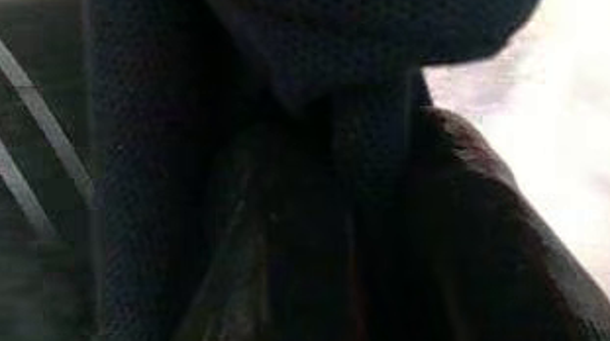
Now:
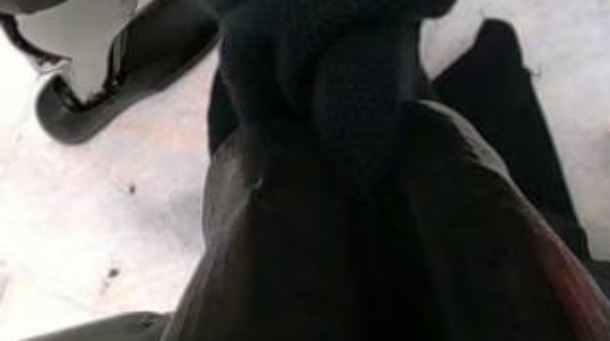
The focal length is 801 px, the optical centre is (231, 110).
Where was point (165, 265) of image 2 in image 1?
hidden
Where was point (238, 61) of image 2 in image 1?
on the gripper
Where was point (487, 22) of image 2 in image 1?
out of view
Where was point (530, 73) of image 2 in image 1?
out of view
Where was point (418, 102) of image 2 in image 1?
on the gripper
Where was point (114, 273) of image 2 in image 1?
out of view
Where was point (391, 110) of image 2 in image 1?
on the gripper
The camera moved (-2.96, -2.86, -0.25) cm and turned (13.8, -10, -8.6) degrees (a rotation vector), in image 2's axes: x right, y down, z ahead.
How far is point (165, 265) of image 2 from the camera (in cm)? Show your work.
In image 1: hidden, so can't triangulate
Estimated depth ≈ 64.9 cm
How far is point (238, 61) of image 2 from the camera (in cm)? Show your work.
In image 1: it moves with the camera, so can't triangulate
Estimated depth ≈ 8.6 cm
